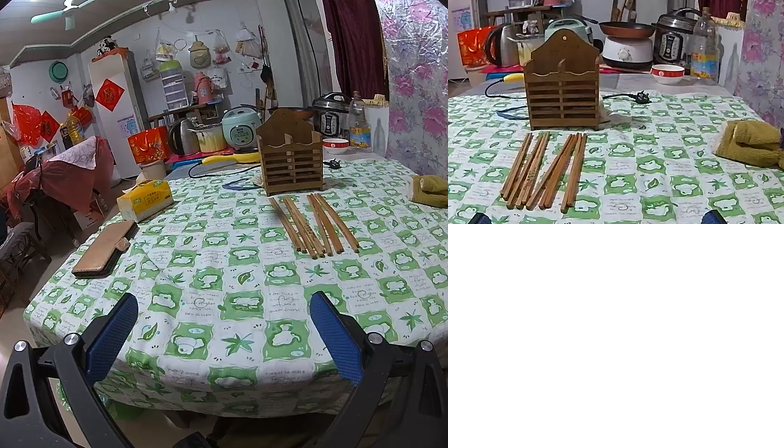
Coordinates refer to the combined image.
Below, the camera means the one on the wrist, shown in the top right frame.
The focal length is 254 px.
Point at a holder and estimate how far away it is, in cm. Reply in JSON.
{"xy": [562, 88], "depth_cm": 47.6}
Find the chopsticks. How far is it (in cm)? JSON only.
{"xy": [558, 175], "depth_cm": 35.8}
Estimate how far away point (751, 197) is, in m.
0.296
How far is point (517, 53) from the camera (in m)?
1.181
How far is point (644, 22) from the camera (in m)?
2.239
